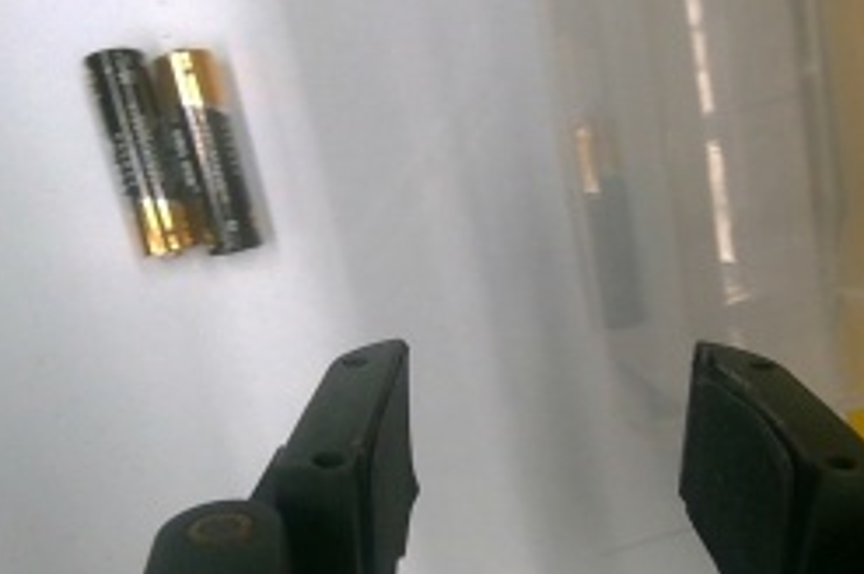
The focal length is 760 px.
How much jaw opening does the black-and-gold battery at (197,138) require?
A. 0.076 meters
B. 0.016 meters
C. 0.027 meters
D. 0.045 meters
B.
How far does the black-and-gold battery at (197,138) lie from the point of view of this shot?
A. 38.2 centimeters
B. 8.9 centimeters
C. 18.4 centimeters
C.
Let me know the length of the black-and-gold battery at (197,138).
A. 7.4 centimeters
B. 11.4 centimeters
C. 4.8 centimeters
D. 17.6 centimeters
C.
